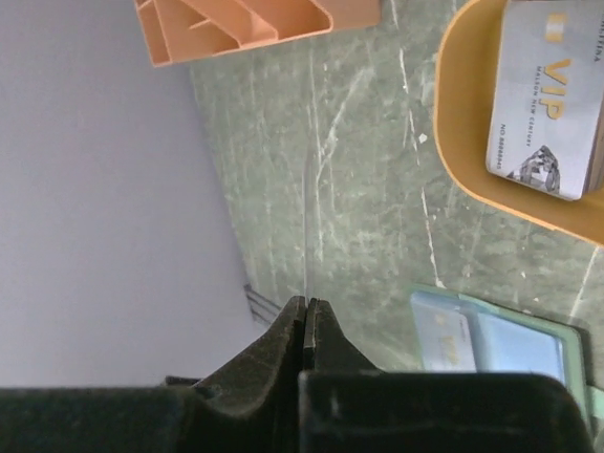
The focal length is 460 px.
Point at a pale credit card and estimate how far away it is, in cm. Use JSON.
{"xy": [560, 31], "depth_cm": 19.6}
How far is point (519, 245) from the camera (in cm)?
28.9
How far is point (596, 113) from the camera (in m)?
0.197
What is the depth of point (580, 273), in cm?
26.0
